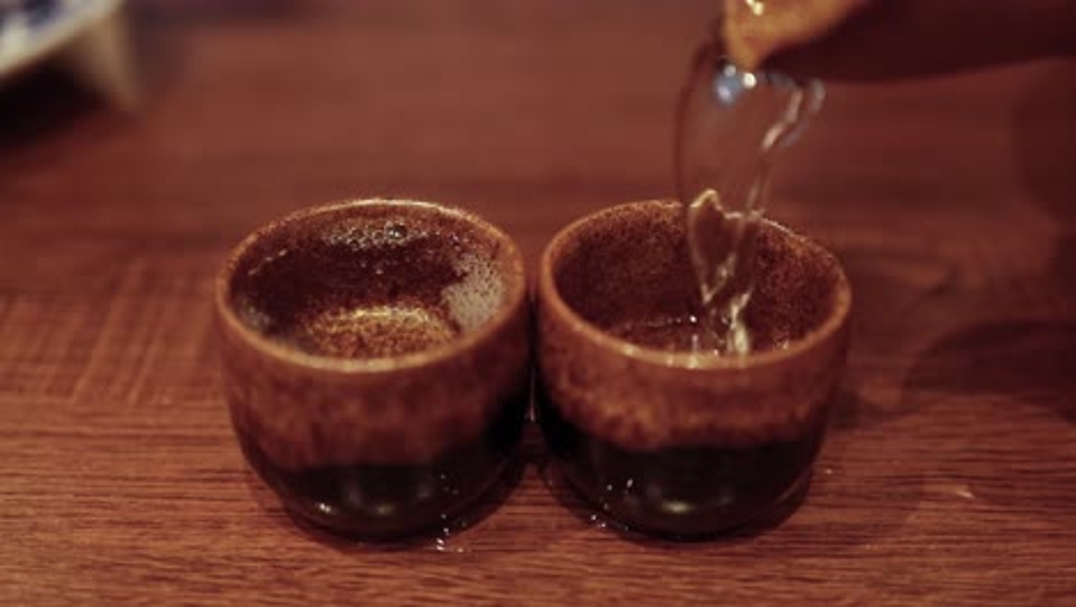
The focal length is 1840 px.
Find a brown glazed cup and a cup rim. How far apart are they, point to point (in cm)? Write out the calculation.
Brown glazed cup: at (375, 362), depth ~ 28.9 cm
Cup rim: at (373, 362), depth ~ 28.9 cm
Difference across the image ~ 0.0 cm
Depth difference = 28.9 - 28.9 = 0.0 cm
Distance = sqrt(difference across the image**2 + depth difference**2) = sqrt(0.0**2 + 0.0**2) = 0.0 cm
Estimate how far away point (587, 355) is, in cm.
29.6
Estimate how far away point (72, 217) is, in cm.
41.7
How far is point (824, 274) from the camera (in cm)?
31.5
